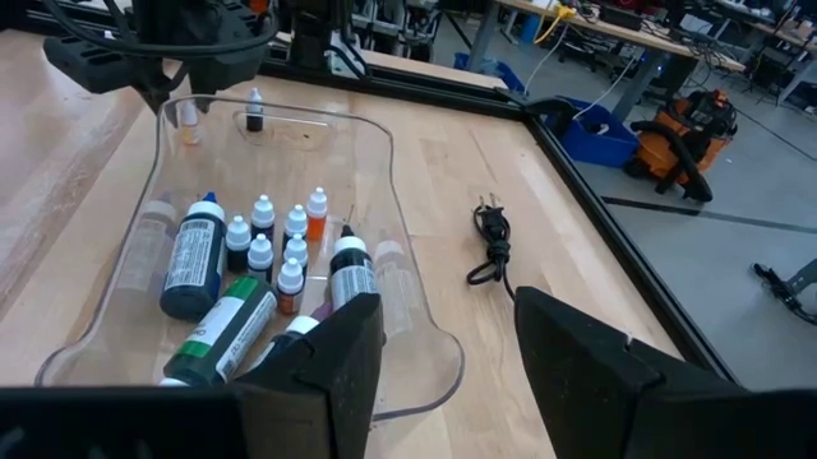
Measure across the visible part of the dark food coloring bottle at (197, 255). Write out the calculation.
Actual size ≈ 3.4 cm
Opposite edges: (174, 249), (223, 262)
Size in the image = √((223 − 174)² + (262 − 249)²) = 51 px
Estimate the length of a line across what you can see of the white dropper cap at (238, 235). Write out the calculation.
Actual size ≈ 2.5 cm
Opposite edges: (238, 216), (238, 249)
Size in the image = 249 − 216 = 33 px
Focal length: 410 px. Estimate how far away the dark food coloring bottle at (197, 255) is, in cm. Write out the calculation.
Distance from the camera = focal length × actual size / size in the image = 410 × 3.4 / 51 = 27.3 cm
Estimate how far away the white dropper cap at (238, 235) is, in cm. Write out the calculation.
Distance from the camera = focal length × actual size / size in the image = 410 × 2.5 / 33 = 31.1 cm
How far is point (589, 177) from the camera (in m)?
2.502
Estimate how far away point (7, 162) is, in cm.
33.9
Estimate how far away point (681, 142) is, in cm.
242.4
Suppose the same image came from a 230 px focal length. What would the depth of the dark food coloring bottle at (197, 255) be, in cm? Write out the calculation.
Distance from the camera = focal length × actual size / size in the image = 230 × 3.4 / 51 = 15.3 cm
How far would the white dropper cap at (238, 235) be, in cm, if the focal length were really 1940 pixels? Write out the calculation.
Distance from the camera = focal length × actual size / size in the image = 1940 × 2.5 / 33 = 147.0 cm
